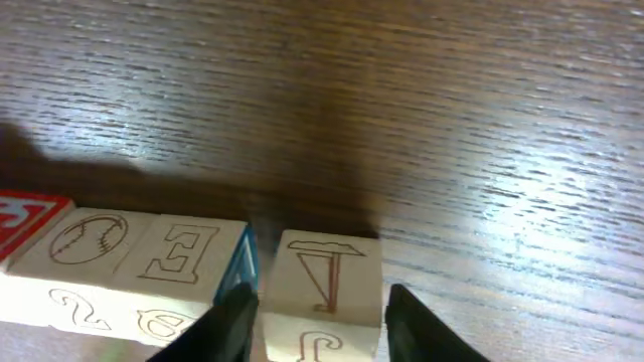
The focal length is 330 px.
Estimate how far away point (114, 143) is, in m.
0.094
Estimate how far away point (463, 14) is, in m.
0.064
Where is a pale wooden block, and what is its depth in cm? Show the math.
Location: (325, 282)
Opposite edges: (266, 295), (381, 295)
Size in the image = 381 - 266 = 115 px
Actual size ≈ 3.0 cm
Distance from the camera = focal length · actual size / size in the image = 330 · 3.0 / 115 = 8.6 cm
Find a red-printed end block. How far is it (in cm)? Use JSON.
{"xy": [32, 211], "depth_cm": 10.3}
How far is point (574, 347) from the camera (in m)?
0.123
